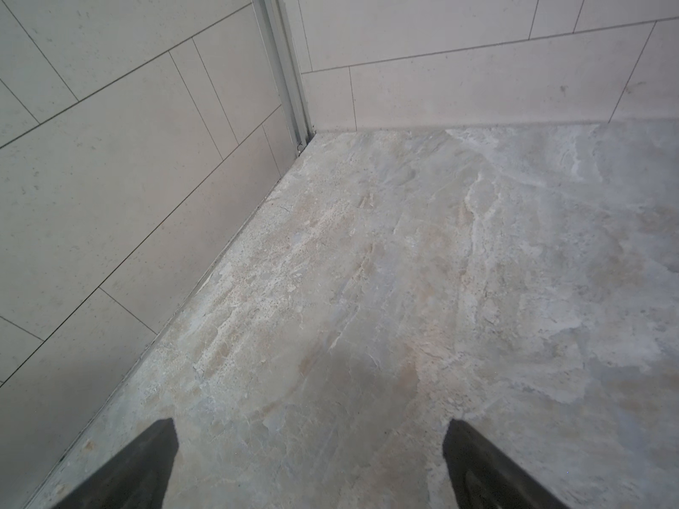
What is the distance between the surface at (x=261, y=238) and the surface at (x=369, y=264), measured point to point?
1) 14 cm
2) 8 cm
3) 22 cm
1)
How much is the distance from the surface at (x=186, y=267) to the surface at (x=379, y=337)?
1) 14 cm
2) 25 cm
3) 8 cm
2)
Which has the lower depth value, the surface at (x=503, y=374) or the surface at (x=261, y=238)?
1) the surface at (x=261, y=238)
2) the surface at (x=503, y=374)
2)
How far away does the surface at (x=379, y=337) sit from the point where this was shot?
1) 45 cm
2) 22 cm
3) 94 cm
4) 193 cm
2)
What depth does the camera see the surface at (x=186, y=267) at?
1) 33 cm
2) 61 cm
1)
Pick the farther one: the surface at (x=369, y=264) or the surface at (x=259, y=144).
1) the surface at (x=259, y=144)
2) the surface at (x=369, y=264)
1)
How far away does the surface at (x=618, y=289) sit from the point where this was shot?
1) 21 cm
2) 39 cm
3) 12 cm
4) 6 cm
1)
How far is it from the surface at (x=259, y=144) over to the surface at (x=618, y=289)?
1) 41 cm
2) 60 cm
1)
